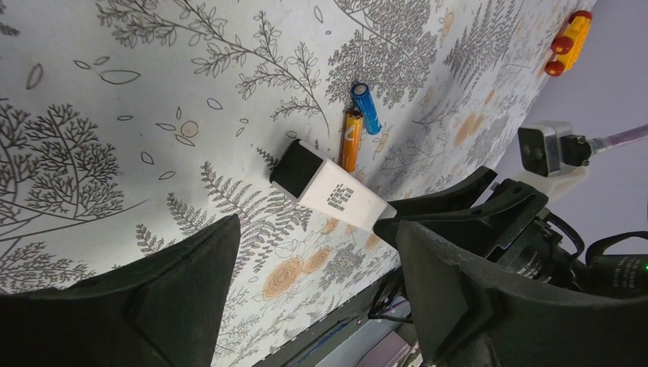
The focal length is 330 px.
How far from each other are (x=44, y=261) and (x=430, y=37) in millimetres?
247

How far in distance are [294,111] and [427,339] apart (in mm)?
119

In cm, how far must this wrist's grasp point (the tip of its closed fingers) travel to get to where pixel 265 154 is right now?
5.0

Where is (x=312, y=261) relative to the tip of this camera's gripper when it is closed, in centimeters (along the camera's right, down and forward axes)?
(-0.9, 4.4, 13.1)

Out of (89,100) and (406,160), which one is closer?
(89,100)

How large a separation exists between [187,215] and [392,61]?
0.505 ft

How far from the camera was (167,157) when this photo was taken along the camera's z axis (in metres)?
0.130

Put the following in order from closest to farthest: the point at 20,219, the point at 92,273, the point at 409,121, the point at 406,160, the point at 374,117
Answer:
1. the point at 20,219
2. the point at 92,273
3. the point at 374,117
4. the point at 409,121
5. the point at 406,160

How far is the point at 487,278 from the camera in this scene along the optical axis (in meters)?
0.081

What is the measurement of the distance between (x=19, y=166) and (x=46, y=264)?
41mm

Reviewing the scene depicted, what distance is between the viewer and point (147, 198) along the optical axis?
133 mm

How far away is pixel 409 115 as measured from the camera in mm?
270

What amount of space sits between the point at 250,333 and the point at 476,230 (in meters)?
0.198

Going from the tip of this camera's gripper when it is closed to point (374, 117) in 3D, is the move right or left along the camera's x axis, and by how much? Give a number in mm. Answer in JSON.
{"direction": "right", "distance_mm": 33}

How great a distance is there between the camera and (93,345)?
0.185 feet

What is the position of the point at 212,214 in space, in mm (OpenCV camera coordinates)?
(-57, 14, 165)

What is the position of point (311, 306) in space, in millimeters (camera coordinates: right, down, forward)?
(-15, 122, 336)

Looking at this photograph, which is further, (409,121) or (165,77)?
(409,121)

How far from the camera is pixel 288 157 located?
0.590 feet

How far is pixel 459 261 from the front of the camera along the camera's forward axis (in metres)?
0.095

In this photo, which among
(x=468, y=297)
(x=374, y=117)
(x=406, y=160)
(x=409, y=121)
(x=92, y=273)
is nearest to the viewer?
(x=468, y=297)

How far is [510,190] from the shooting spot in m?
0.249

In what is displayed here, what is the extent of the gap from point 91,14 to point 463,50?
0.275 meters

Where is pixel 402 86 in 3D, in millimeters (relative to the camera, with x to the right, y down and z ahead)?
(55, -73, 236)

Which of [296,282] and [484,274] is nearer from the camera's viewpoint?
[484,274]

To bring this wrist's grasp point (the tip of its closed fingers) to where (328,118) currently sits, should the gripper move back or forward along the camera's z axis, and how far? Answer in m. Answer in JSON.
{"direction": "forward", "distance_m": 0.044}

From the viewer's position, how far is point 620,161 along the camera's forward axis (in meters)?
0.616
